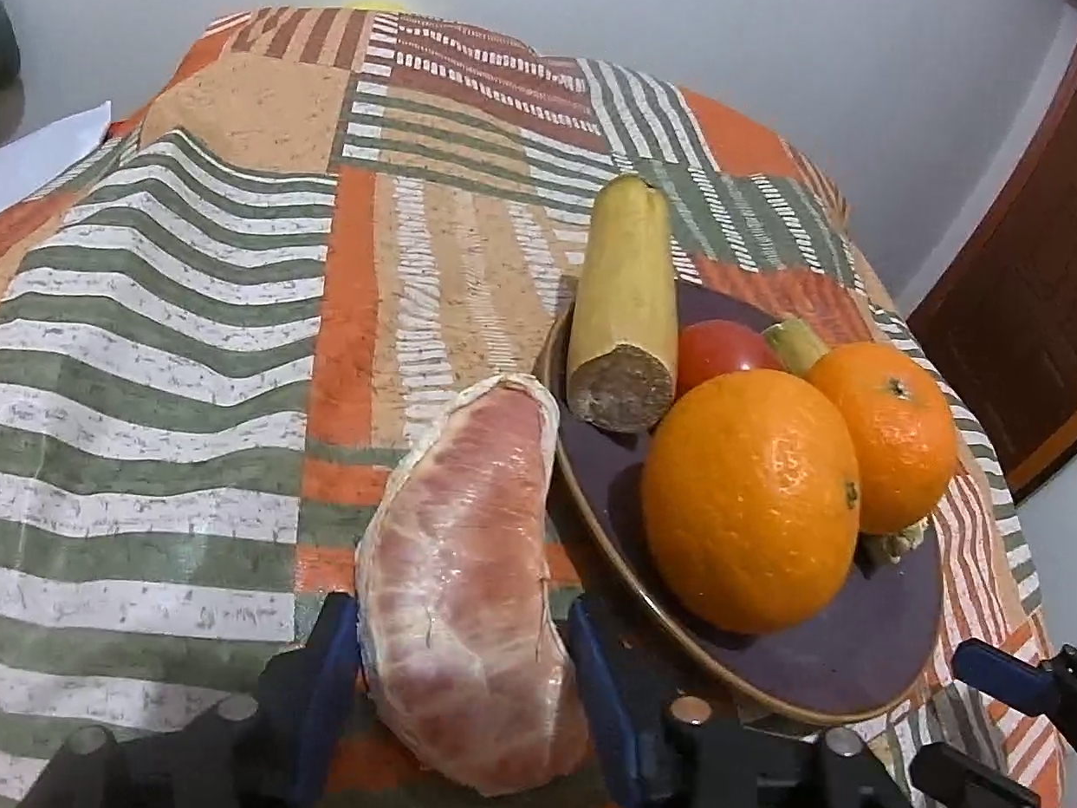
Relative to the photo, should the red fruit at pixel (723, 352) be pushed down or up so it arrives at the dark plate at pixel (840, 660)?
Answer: down
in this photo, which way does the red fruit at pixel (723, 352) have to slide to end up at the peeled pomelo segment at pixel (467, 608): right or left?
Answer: left
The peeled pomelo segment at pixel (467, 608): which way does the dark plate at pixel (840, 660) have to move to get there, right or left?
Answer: left
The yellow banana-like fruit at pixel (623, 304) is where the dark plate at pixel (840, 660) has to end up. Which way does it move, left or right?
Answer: left
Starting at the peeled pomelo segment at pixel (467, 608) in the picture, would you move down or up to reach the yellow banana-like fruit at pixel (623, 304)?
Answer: up
